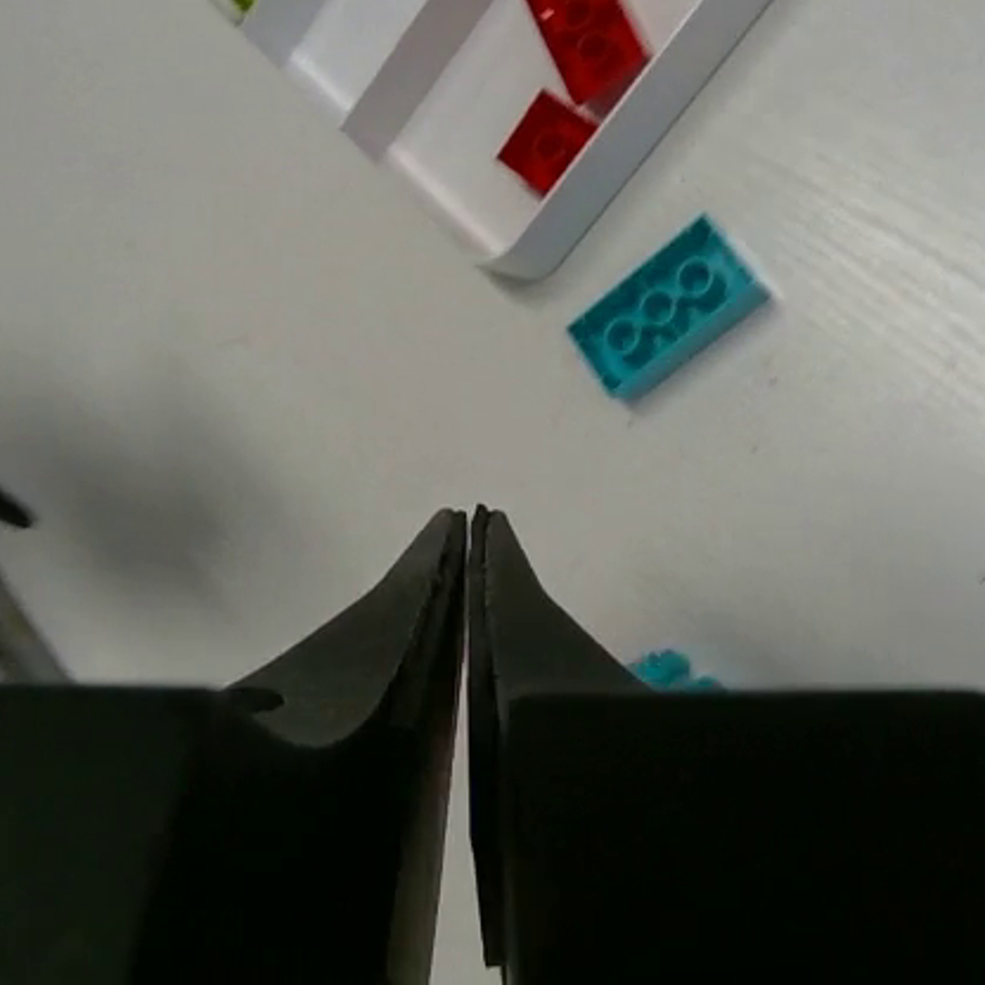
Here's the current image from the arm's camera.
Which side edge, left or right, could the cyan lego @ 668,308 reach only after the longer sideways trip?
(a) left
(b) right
(a)
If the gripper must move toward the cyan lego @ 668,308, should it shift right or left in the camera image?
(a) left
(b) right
(b)
